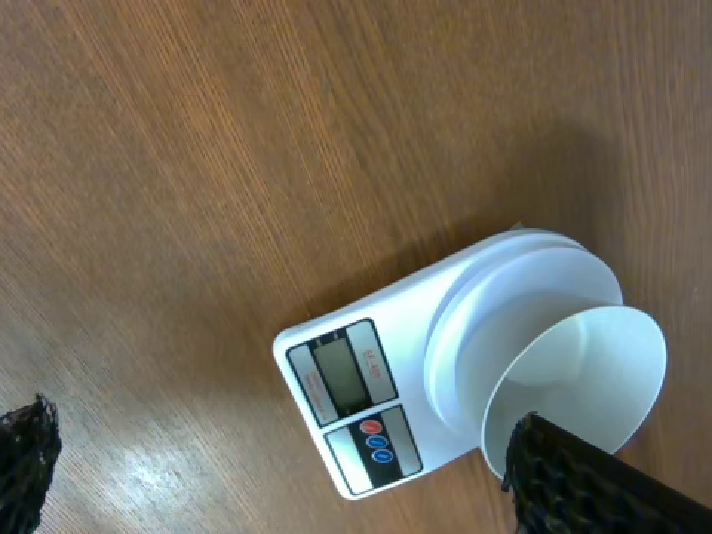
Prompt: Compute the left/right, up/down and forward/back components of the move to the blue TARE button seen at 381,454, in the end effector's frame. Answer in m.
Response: Move 0.063 metres right, 0.193 metres down and 0.173 metres forward.

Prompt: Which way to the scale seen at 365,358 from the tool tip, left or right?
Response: The answer is right.

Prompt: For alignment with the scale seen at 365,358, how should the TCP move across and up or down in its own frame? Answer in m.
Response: Aligning the claw with the scale seen at 365,358 in the end effector's frame takes 0.046 metres right and 0.109 metres down.

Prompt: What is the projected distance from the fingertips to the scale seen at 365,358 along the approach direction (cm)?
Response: It's 17.3 centimetres.

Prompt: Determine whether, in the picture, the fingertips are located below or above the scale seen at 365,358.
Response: In the picture, the fingertips are below the scale seen at 365,358.

